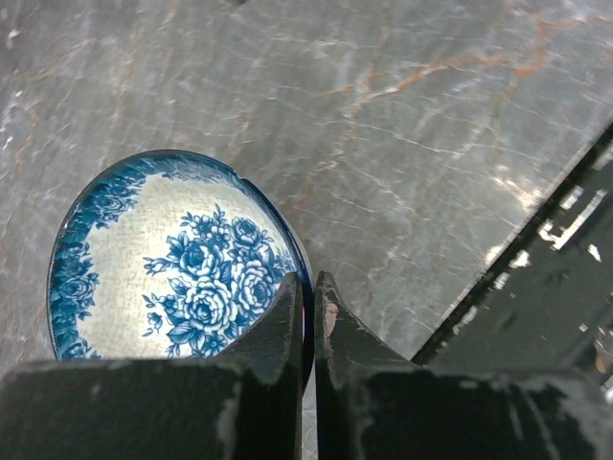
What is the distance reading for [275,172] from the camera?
22.0 centimetres

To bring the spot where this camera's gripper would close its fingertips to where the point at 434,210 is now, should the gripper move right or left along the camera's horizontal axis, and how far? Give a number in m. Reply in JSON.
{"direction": "right", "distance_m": 0.059}

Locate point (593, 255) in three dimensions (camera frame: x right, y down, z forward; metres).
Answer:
(0.121, 0.011, 0.171)

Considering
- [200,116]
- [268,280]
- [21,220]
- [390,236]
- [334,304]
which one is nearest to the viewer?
[334,304]

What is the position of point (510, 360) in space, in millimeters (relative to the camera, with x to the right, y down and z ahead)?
(90, 58, 180)

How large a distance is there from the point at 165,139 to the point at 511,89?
0.185 meters

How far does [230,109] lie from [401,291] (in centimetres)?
13.4

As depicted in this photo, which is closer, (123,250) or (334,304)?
(334,304)

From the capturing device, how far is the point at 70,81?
0.879 feet

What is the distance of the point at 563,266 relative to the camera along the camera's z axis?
0.174m

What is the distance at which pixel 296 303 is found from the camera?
0.110 meters

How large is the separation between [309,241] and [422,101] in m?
0.088

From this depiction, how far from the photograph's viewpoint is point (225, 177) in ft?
0.508

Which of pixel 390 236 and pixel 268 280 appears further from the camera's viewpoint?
pixel 390 236

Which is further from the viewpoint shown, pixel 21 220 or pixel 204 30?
pixel 21 220

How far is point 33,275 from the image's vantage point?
0.273m

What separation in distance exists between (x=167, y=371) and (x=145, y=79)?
0.253 meters

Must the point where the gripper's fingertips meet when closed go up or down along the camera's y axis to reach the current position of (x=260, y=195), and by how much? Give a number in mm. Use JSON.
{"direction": "up", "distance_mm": 31}

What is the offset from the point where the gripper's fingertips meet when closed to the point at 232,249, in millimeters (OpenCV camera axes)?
(-34, -10, 33)

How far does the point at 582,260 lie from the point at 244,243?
144 mm

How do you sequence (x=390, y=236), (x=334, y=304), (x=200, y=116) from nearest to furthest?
(x=334, y=304), (x=390, y=236), (x=200, y=116)

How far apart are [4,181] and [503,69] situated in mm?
314

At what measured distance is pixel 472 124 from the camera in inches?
7.43

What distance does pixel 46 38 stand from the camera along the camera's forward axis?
0.276 metres

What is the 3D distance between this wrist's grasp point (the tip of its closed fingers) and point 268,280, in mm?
33

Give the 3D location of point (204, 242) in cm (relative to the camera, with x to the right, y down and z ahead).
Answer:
(-4.5, 0.6, 18.6)

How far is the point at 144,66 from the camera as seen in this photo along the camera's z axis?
250 millimetres
